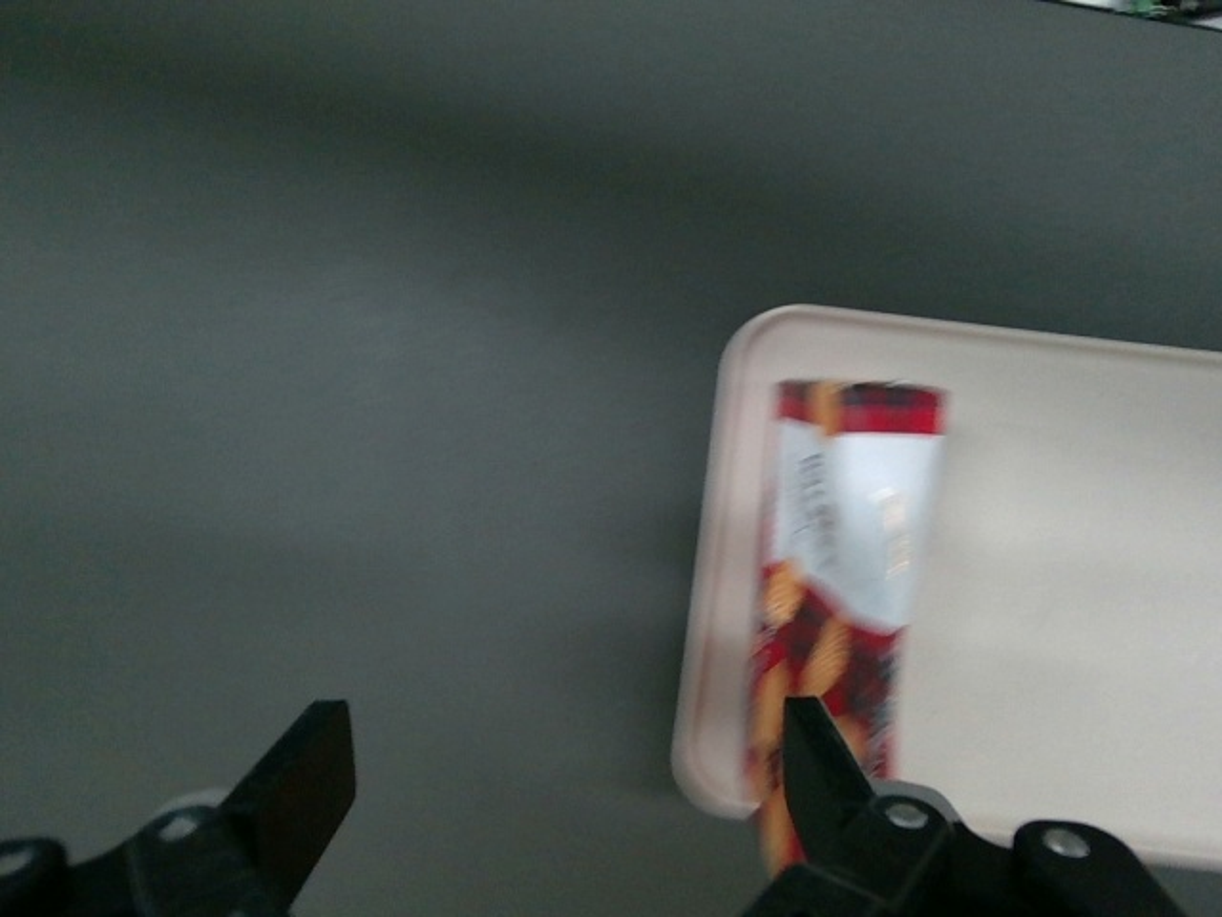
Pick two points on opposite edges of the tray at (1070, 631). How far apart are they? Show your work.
Actual size ~ 24.6 cm
Opposite edges: (948, 795), (997, 329)
Size in pixels = sqrt((997 - 948)**2 + (795 - 329)**2) = 469 px
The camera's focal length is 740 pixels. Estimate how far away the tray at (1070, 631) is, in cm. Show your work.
Depth = focal length * actual size / size in pixels = 740 * 24.6 / 469 = 38.8 cm
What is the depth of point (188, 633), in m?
0.389
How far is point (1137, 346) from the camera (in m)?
0.378
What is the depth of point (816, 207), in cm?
37.6
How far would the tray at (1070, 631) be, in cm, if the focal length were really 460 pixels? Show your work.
Depth = focal length * actual size / size in pixels = 460 * 24.6 / 469 = 24.1 cm
